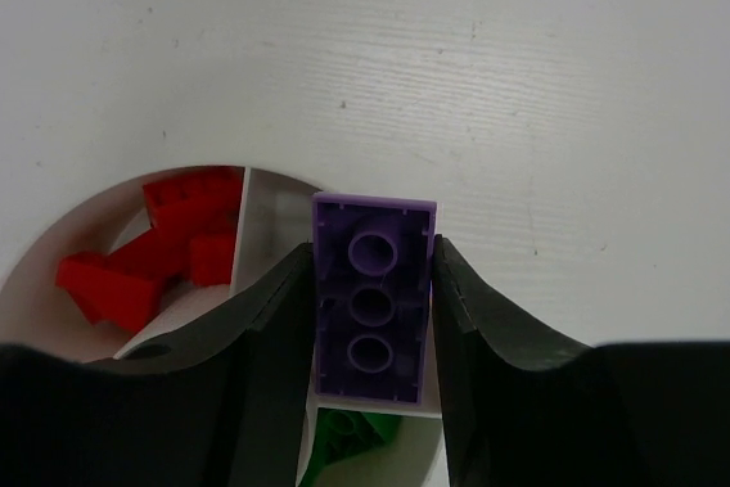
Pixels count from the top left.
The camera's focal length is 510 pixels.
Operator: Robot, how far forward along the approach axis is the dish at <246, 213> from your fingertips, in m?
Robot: 0.013 m.
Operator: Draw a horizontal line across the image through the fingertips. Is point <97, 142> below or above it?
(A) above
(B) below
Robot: (A) above
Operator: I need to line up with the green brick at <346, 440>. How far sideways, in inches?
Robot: 0.5 in left.
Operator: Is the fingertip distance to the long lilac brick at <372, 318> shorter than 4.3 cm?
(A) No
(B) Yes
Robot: (B) Yes
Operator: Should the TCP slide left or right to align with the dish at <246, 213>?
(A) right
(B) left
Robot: (B) left
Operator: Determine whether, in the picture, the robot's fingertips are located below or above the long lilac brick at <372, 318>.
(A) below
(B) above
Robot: (B) above
